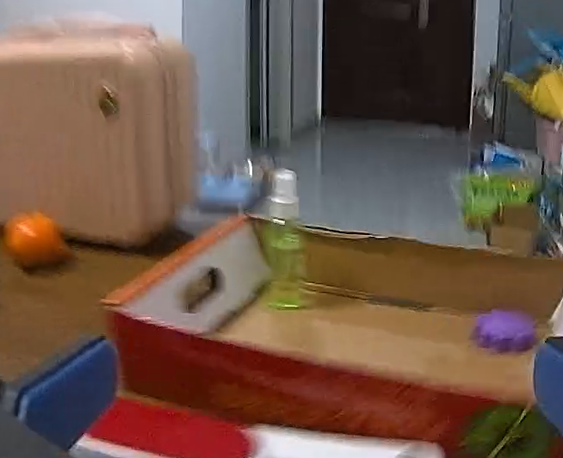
How far is the surface at column 383, row 58 from me, looking through this camera? Answer in cm. Format: JSON
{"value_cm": 483}
The surface at column 337, row 186 further away than the surface at column 17, row 281? Format: JSON
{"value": true}
distance the surface at column 233, row 428 and the surface at column 337, row 186
Answer in cm. Format: JSON
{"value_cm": 325}
Tell which is farther away: the surface at column 233, row 428 or the surface at column 494, row 121. Format: JSON
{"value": "surface at column 494, row 121"}
How far into the scene is the surface at column 357, row 185, counting from the camera? Answer in cm. Format: JSON
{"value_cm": 360}
The surface at column 222, row 270 is how far from the camera? Answer in cm. Format: JSON
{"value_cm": 59}
How far off is the surface at column 494, row 121 from the surface at column 17, row 281? Answer in cm. Format: JSON
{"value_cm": 298}
